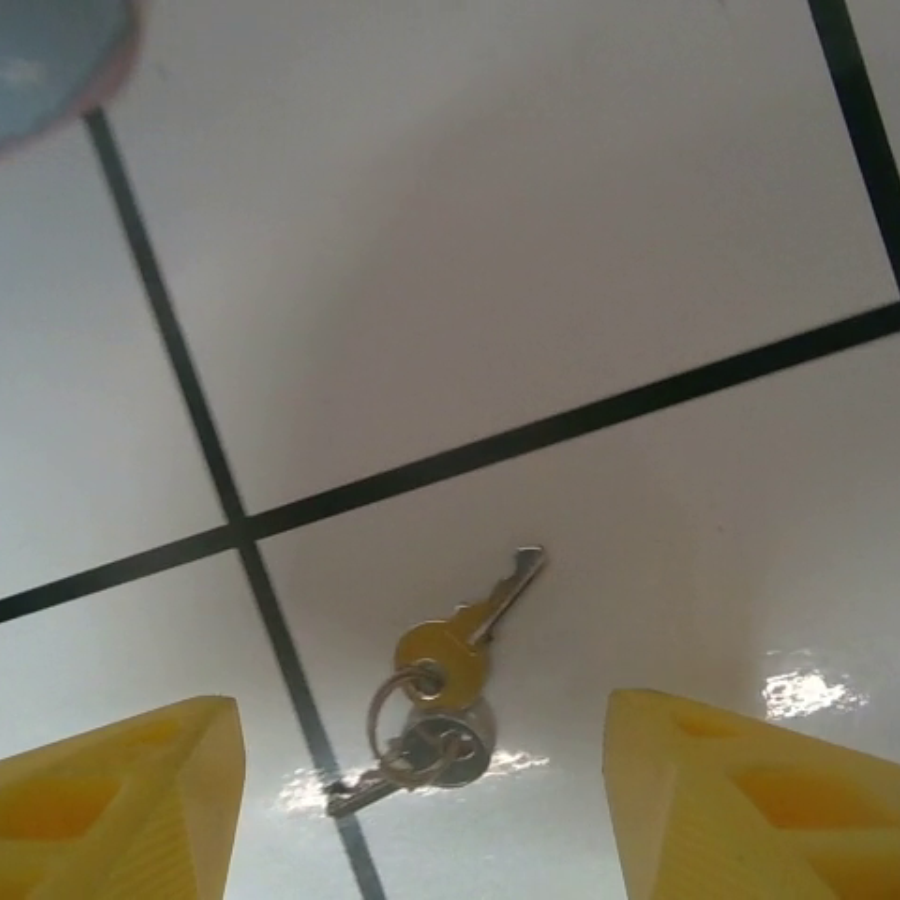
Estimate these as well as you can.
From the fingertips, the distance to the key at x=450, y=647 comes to 0.020 m.
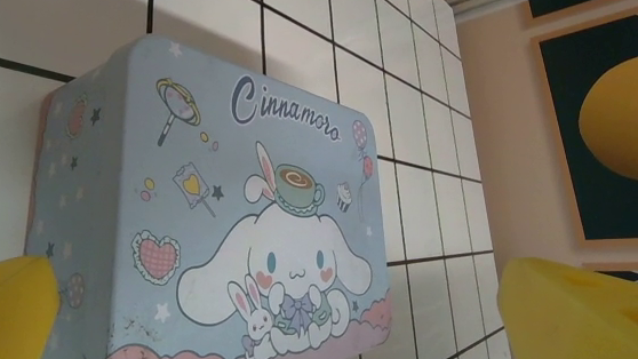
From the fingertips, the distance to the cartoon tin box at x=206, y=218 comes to 0.076 m.
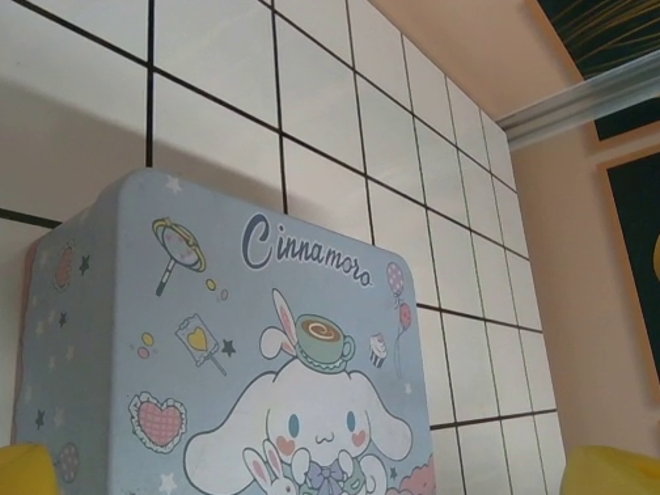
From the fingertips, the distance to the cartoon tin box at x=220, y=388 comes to 0.078 m.
